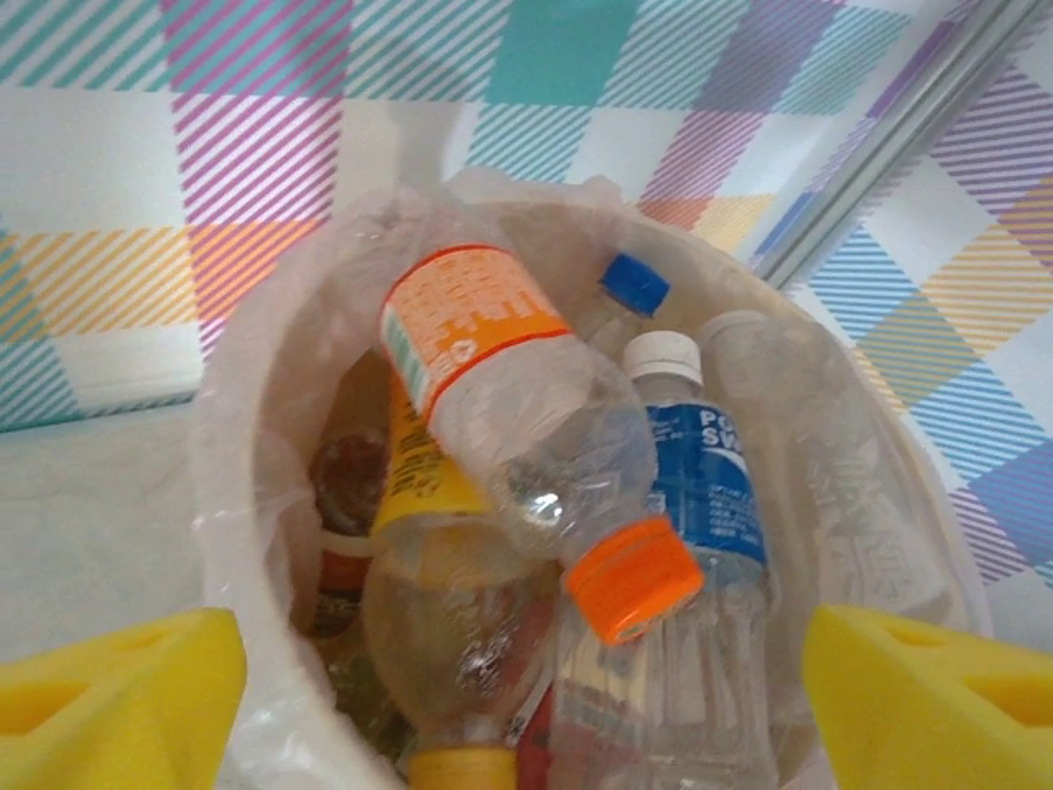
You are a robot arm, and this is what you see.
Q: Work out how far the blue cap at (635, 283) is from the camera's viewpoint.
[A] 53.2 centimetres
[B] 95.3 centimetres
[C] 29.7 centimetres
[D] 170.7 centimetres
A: C
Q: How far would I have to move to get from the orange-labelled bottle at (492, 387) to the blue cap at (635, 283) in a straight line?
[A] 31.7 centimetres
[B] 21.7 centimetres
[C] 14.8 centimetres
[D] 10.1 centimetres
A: C
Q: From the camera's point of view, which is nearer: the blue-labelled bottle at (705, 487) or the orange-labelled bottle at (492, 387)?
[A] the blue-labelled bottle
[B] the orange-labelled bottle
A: B
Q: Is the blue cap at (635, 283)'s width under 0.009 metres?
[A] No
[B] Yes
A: A
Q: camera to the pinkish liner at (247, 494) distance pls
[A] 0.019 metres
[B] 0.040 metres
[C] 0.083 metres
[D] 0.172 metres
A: D
